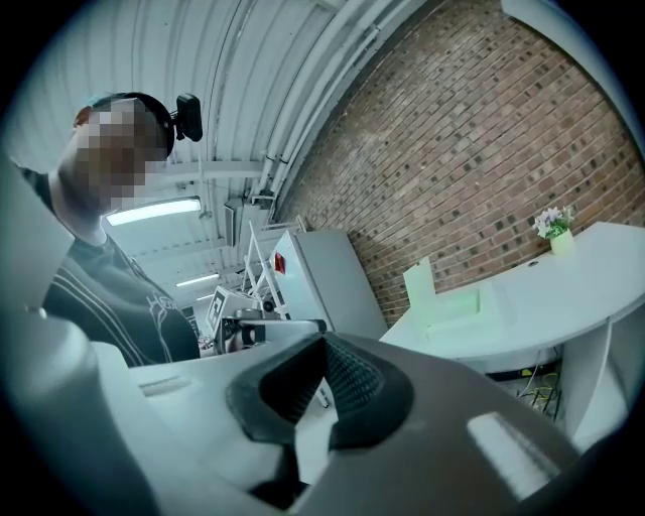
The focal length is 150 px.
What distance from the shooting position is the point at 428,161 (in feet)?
2.353

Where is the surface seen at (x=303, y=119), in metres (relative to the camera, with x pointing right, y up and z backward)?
(-0.156, 1.278, -1.117)

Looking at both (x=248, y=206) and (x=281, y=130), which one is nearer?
(x=281, y=130)

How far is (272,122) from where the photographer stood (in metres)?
1.353

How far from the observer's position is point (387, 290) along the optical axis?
1166 millimetres

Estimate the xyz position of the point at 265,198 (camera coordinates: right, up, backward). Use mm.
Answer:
(-794, 854, -2035)

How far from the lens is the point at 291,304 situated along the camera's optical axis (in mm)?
1190

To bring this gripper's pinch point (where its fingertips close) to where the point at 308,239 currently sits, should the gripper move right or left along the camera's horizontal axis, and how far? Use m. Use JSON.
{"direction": "left", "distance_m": 0.077}

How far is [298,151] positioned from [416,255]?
5.541 ft

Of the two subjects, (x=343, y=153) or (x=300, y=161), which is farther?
(x=300, y=161)

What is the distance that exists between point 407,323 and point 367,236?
745 millimetres

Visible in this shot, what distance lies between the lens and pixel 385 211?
1.041 m

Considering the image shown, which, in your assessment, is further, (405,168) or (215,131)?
(215,131)

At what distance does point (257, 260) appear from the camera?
7.434ft

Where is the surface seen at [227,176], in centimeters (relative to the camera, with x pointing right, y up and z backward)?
(-115.7, 99.8, -158.0)

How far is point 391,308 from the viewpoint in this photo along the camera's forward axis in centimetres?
116.1

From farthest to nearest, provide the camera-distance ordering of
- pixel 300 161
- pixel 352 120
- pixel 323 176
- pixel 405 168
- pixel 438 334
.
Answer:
pixel 300 161 → pixel 323 176 → pixel 352 120 → pixel 405 168 → pixel 438 334

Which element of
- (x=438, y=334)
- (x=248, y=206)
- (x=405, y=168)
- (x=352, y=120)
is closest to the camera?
(x=438, y=334)

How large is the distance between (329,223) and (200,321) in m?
4.246

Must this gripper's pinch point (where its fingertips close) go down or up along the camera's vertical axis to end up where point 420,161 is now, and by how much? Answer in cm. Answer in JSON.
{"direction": "up", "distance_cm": 64.9}

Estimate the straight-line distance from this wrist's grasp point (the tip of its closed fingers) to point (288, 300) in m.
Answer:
1.183

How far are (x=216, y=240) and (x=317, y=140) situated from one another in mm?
2904

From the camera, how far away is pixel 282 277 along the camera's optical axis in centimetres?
119.9

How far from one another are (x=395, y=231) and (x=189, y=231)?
334.6 cm

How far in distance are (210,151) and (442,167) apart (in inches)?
87.52

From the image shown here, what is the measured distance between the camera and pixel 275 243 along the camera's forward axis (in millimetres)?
1620

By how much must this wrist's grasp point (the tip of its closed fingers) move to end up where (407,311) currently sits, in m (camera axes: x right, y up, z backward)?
(0.534, -0.278, -0.713)
